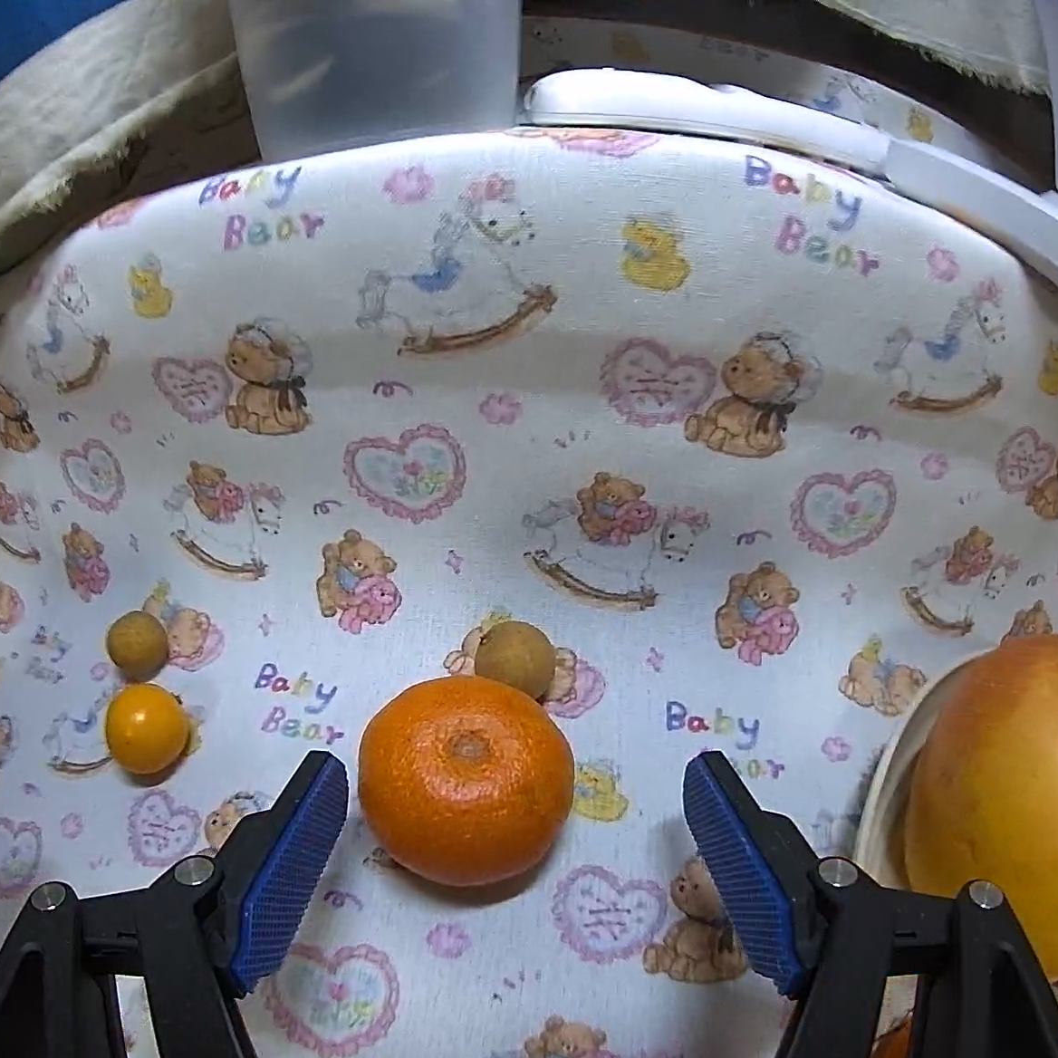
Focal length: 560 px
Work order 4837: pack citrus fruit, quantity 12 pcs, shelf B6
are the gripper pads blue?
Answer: Yes, the inner pads on both fingers are blue.
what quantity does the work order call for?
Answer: It calls for 12 pcs.
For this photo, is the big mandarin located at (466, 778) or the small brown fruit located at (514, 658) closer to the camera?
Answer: the big mandarin
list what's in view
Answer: An orange citrus fruit, a small orange fruit, two small brown fruits, a big yellow-red fruit in a pale dish, a printed cloth, a translucent container, a white curved object and a gripper.
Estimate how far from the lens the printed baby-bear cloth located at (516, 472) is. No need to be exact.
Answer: 0.15 m
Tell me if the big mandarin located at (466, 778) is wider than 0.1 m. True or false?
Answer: false
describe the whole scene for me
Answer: A black gripper with blue ridged pads is open over a white cloth printed with bears, rocking horses and hearts. Several round fruits sit on the cloth, and a large yellow-red fruit rests in a pale dish at the right. A translucent container and a white curved object are at the back.
